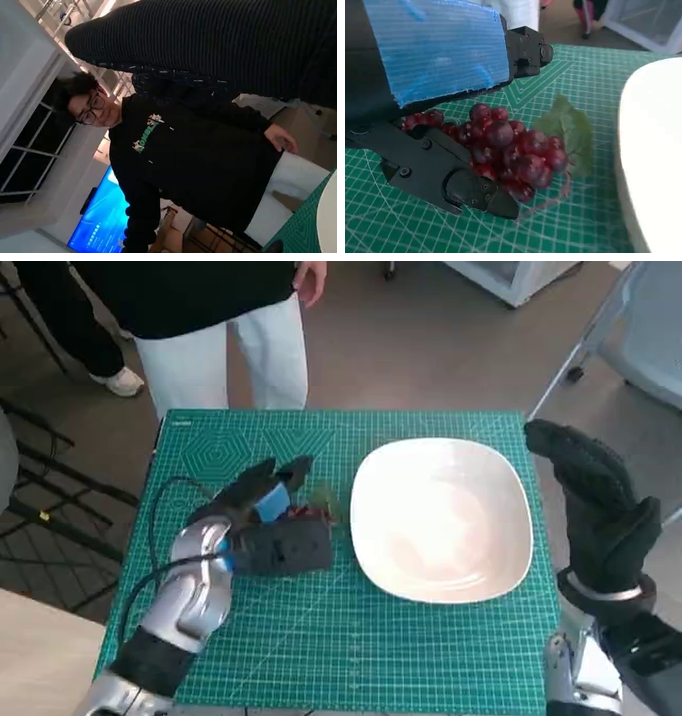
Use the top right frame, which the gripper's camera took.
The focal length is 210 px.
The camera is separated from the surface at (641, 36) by 1781 millimetres.
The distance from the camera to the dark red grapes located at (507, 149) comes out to 143 millimetres.
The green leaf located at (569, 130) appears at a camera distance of 210 millimetres.
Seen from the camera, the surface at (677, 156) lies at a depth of 194 millimetres.
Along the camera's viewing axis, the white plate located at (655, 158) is 190 millimetres out.
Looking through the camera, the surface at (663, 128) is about 212 millimetres away.
